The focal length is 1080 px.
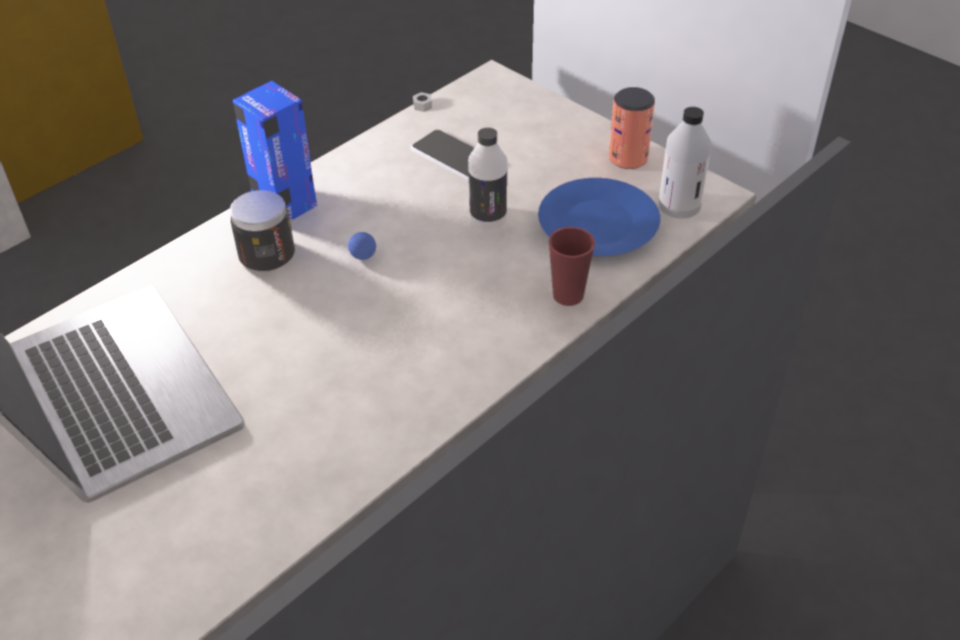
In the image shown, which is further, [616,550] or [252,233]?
[616,550]

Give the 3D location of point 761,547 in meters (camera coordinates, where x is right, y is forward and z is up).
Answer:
(0.615, 2.369, -0.497)

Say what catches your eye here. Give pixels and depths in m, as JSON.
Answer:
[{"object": "plate", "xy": [602, 213], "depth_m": 1.716}, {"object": "nut", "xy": [422, 102], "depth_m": 1.919}]

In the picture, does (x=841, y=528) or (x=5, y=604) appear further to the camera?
(x=841, y=528)

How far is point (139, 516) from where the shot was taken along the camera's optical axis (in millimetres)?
1324

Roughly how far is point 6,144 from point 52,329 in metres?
1.828

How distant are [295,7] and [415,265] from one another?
271.4 centimetres

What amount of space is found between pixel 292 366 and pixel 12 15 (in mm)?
1972

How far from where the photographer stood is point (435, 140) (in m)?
1.853

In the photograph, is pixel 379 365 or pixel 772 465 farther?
pixel 772 465

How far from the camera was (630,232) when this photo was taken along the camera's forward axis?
5.519ft

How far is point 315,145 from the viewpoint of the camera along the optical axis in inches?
135.35

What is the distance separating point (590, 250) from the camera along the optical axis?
4.936ft

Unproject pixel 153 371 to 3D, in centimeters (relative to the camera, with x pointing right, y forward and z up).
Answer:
(-44.5, 147.7, -7.0)

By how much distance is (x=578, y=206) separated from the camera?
5.673 feet

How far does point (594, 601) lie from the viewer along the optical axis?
5.840 ft

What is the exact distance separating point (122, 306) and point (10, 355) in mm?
173

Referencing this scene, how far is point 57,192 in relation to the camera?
3283 mm
